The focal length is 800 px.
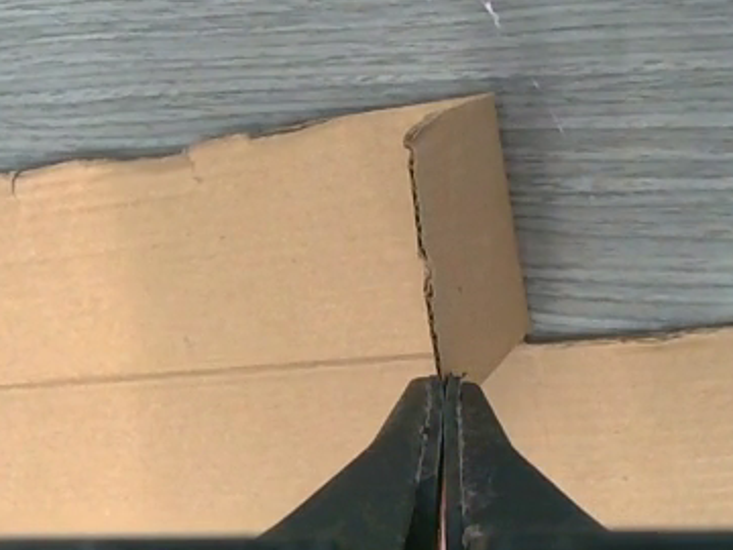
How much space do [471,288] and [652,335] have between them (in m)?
0.051

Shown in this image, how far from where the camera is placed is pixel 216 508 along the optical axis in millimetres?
225

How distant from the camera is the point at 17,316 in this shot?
0.233 metres

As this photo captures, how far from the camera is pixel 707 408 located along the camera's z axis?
0.179 meters

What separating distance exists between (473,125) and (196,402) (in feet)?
0.352

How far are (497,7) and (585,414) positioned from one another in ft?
0.318

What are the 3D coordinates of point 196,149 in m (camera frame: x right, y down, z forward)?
(-0.042, -0.031, 0.207)

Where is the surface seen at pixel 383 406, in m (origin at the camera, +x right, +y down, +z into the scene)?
(0.005, 0.034, 0.204)

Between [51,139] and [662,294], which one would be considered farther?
[51,139]

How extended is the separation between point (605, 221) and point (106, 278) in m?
0.131

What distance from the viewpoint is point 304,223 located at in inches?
7.93

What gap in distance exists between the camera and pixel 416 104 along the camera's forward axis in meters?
0.188

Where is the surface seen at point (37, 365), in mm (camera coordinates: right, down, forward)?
(-92, 26, 234)

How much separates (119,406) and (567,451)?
123 mm

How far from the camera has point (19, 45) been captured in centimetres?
21.7

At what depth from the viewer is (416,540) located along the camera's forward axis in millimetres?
76

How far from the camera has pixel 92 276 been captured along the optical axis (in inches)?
8.77

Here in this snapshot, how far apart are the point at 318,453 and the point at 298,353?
27 mm

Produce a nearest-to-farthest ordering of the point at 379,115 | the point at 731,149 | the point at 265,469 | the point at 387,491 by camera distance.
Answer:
the point at 387,491 → the point at 731,149 → the point at 379,115 → the point at 265,469

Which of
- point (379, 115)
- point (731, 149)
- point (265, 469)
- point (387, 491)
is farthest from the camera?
point (265, 469)

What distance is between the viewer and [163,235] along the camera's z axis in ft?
0.702

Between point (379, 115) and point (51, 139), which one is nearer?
point (379, 115)

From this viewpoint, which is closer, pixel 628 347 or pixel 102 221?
pixel 628 347
